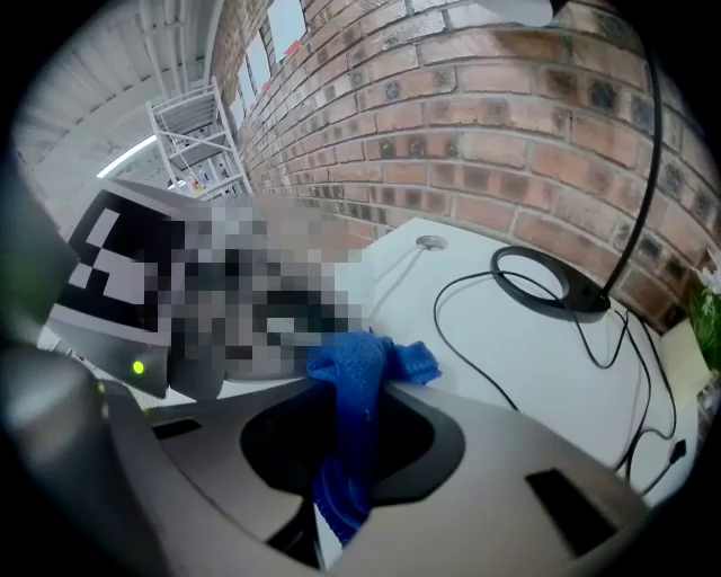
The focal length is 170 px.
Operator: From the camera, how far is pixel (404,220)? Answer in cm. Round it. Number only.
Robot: 42
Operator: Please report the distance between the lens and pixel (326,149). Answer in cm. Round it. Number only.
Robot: 46
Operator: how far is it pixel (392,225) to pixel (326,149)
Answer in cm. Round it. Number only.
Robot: 34
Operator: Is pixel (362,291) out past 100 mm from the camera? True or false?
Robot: true
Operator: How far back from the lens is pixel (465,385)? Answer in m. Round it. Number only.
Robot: 0.12
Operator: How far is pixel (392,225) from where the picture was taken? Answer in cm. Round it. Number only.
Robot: 47
